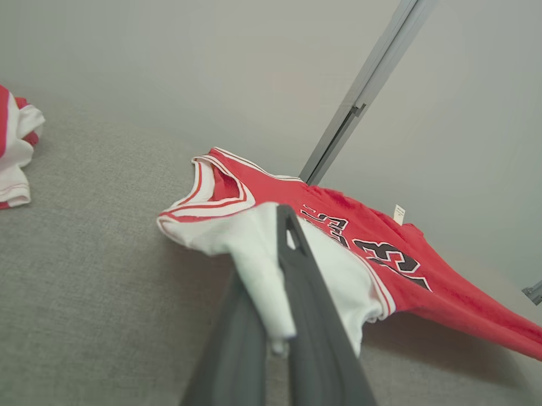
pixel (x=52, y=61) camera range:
58 cm
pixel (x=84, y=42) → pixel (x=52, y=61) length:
9 cm
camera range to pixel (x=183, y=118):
66 cm
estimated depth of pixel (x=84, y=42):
56 cm
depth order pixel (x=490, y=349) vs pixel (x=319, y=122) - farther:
Pixel (x=319, y=122)
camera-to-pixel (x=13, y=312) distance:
15 cm
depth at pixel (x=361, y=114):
67 cm
